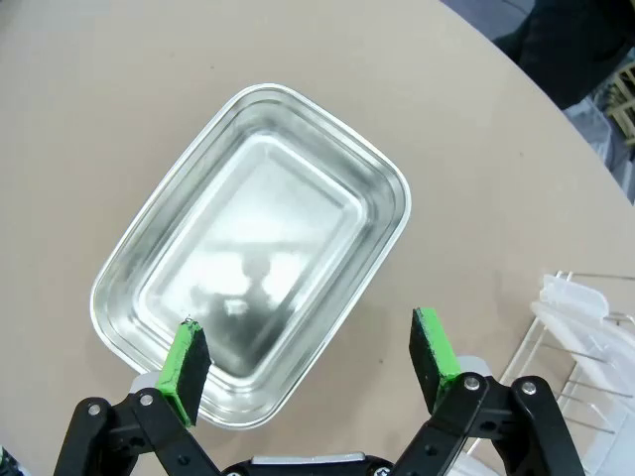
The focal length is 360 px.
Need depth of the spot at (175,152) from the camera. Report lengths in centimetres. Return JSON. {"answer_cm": 24.9}
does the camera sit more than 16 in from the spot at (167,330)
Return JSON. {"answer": false}
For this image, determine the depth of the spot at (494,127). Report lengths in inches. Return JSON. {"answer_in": 11.6}
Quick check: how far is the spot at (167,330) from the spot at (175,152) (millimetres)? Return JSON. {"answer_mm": 131}
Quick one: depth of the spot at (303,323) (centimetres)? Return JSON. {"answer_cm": 24.3}
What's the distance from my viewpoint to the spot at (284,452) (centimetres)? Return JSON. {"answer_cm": 23.0}
